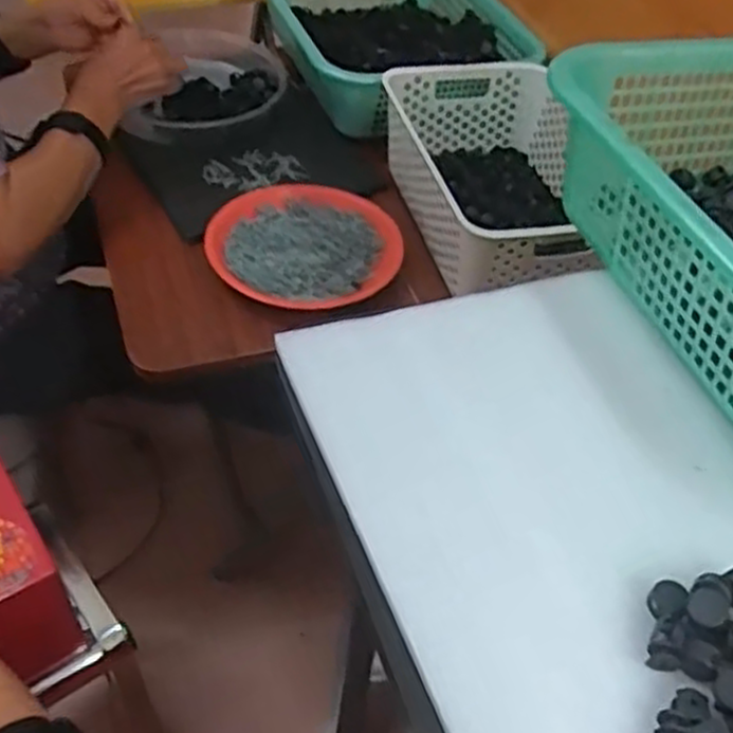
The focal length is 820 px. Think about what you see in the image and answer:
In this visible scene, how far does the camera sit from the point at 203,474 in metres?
1.16

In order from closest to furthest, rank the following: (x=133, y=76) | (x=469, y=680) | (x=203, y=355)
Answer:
(x=469, y=680)
(x=203, y=355)
(x=133, y=76)

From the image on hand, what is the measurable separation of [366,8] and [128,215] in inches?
28.48

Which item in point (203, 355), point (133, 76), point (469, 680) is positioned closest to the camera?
point (469, 680)

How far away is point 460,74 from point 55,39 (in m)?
0.47

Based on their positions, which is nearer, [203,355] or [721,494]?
[721,494]

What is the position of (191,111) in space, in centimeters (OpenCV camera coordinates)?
(-20.5, -29.9, 98.9)

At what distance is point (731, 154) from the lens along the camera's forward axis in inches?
24.62

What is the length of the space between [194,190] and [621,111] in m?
0.49

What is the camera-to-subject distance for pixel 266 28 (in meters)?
1.70

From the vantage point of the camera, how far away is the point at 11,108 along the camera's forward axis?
103.9 centimetres

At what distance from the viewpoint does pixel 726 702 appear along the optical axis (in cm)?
32.6

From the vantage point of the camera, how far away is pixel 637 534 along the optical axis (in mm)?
390

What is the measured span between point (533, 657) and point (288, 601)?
2.714 ft

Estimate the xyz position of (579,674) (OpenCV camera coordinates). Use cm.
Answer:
(9.0, 13.1, 34.0)

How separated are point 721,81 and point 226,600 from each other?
87.7 centimetres

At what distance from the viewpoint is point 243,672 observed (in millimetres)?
1099

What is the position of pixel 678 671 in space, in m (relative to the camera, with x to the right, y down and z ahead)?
(0.132, 0.129, 0.338)

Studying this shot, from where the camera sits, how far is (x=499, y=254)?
75.9 cm

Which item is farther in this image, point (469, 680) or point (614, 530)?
point (614, 530)

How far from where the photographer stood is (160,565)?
1139 mm

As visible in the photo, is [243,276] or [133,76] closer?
[243,276]

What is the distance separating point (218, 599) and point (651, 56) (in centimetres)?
87.4
